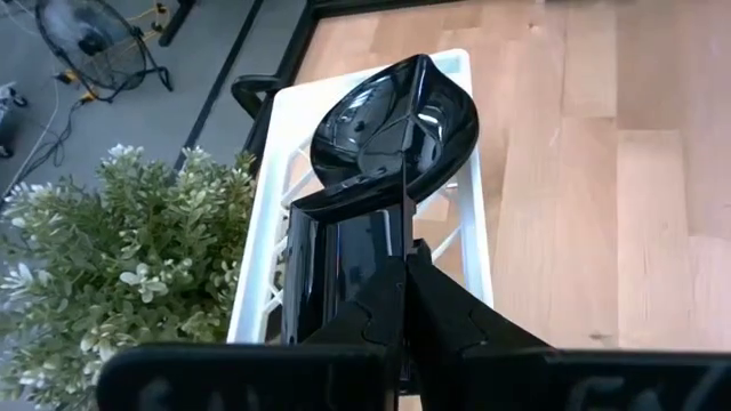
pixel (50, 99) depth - 268.5 centimetres
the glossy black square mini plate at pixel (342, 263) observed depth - 12.2 centimetres
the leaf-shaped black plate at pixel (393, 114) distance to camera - 18.8 centimetres
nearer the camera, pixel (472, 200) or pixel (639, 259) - pixel (472, 200)
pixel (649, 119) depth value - 33.6 centimetres
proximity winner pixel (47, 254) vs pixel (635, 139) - pixel (47, 254)
